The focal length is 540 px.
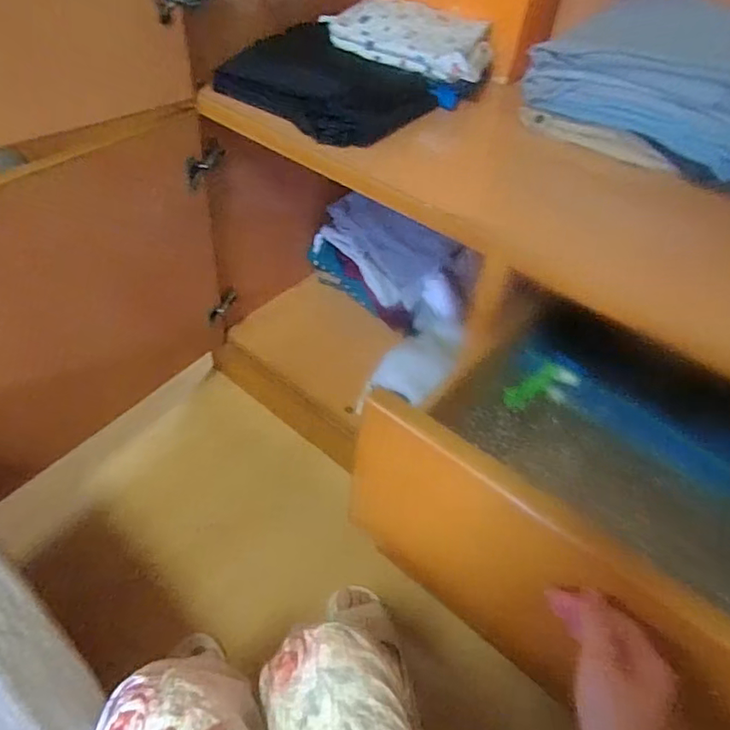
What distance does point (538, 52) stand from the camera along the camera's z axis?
73.7 centimetres

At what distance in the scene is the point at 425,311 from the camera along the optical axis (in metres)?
1.191

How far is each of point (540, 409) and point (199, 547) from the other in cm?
68.1

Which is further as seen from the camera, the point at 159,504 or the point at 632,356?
the point at 159,504

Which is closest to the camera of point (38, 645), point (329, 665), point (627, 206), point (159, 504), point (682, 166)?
point (329, 665)

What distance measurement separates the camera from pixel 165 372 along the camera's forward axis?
110.0cm

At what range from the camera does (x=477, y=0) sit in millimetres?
869

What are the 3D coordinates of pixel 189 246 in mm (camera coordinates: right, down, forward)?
(-335, -226, 1020)

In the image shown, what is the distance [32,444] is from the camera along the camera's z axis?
0.927 metres

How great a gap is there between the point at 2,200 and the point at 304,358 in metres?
0.670

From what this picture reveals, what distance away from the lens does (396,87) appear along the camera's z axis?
77.3cm

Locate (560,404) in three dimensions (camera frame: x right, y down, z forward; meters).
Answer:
(0.268, 0.054, 0.754)

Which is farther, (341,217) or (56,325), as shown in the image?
(341,217)

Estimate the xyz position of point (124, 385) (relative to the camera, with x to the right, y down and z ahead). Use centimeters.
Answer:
(-46.7, 3.9, 104.4)

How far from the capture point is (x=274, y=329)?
4.065 feet

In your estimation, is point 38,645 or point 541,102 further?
point 541,102

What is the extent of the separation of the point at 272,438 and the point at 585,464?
0.654 metres

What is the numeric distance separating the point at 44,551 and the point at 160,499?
20.4 centimetres

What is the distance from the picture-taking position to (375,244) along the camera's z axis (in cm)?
114.0

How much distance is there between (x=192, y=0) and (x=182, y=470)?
2.659 ft

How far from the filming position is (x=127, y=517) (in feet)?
3.360

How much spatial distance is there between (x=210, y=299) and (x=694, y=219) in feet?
2.800

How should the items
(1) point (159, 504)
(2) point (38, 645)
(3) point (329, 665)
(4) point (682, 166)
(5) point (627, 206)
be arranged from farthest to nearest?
(1) point (159, 504)
(5) point (627, 206)
(4) point (682, 166)
(2) point (38, 645)
(3) point (329, 665)
